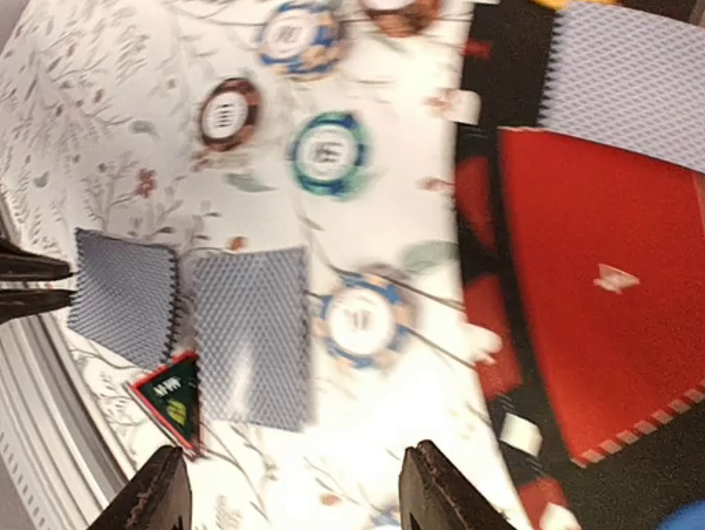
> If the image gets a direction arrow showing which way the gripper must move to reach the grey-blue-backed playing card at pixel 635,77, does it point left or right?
right
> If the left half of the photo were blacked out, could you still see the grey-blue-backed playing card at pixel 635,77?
yes
